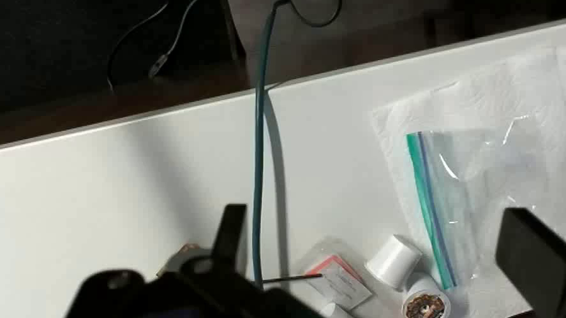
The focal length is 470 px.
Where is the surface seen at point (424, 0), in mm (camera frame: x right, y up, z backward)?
(324, 363, -1083)

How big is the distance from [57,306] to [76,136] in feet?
0.729

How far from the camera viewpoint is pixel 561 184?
0.474 meters

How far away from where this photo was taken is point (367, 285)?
1.710ft

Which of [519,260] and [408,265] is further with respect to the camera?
[408,265]

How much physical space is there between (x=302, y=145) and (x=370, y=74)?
9.8 centimetres

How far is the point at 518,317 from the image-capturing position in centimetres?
51.6

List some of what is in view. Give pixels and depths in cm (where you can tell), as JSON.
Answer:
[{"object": "cable", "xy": [259, 166]}, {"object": "zip bag", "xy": [473, 198], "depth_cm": 48.3}]

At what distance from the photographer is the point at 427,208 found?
0.489 meters

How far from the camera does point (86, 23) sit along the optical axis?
132.8 centimetres

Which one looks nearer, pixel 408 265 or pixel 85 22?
pixel 408 265

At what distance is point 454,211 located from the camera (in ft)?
1.603

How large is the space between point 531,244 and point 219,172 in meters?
0.386

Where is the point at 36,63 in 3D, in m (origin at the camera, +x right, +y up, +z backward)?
(-0.715, 0.278, -1.373)

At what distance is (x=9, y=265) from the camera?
21.65 inches

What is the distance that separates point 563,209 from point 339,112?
0.253 m

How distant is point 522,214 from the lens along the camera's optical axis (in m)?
0.147

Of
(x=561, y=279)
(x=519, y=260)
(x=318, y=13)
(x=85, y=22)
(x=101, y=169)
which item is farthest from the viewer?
(x=85, y=22)
